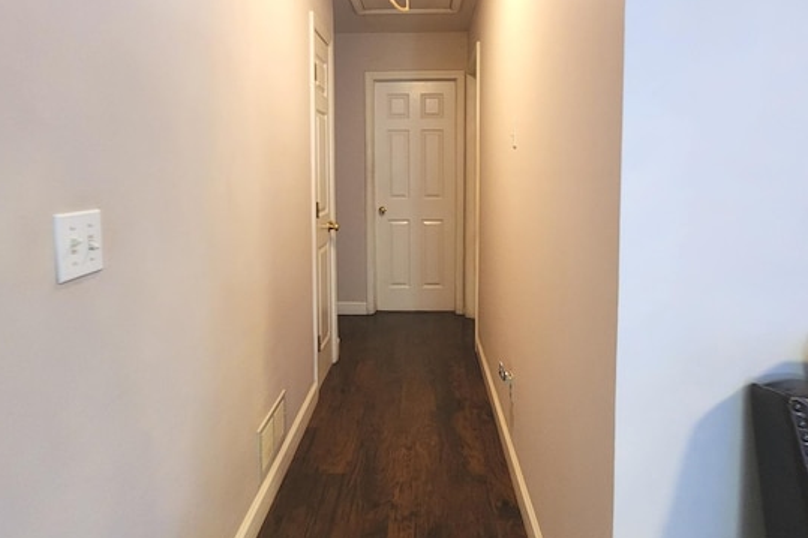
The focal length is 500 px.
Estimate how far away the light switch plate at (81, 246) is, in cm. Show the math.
Endpoints: (76, 211), (76, 280)
Real span ≈ 11.9 cm
Span in pixels = 280 − 211 = 69 px
Distance = focal length × real span / span in pixels = 500 × 11.9 / 69 = 86.2 cm
